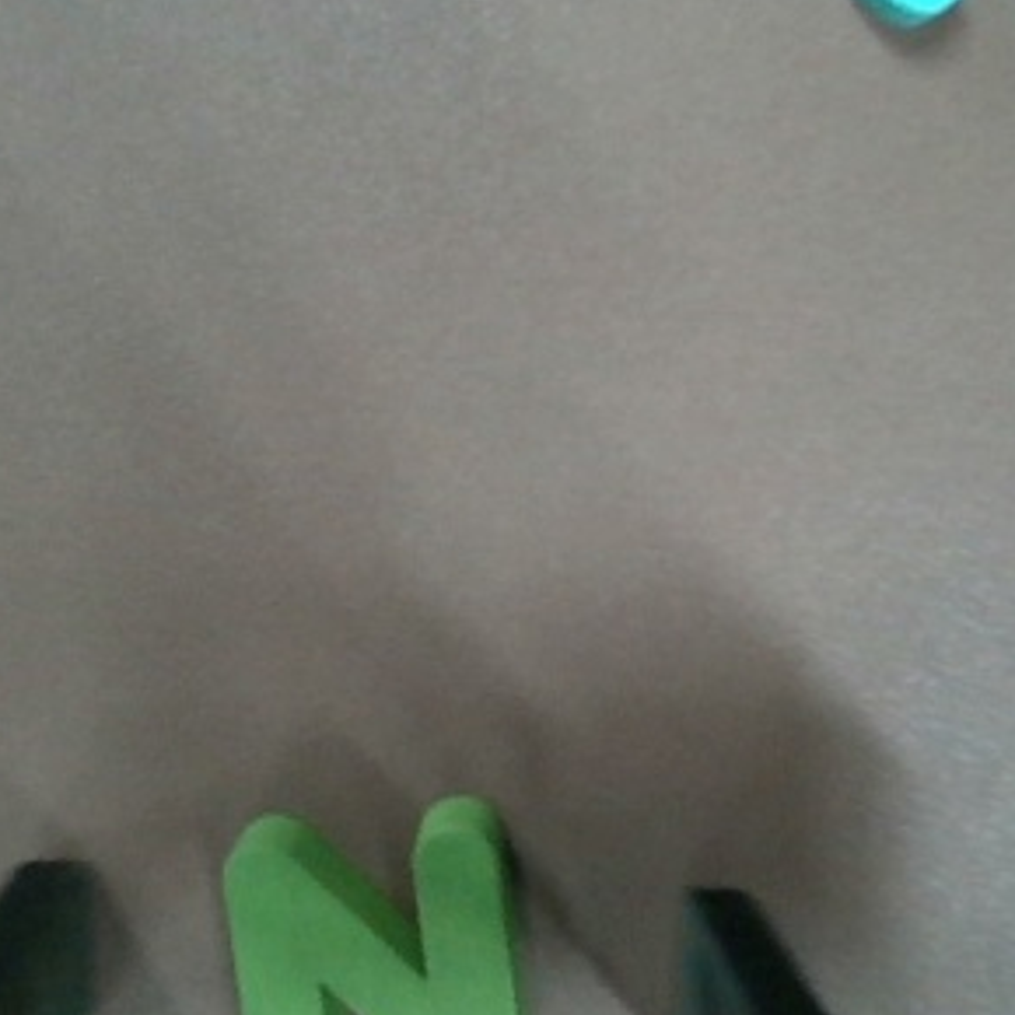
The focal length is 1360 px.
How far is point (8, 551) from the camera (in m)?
0.15
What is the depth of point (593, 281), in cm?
14.1
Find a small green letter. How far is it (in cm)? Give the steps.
Location: (330, 953)
Endpoints: (240, 977), (515, 951)
Span in the image = √((515 − 240)² + (977 − 951)²) = 276 px
Real span ≈ 2.9 cm
Distance = focal length × real span ÷ span in the image = 1360 × 2.9 ÷ 276 = 14.3 cm
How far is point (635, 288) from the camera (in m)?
0.14
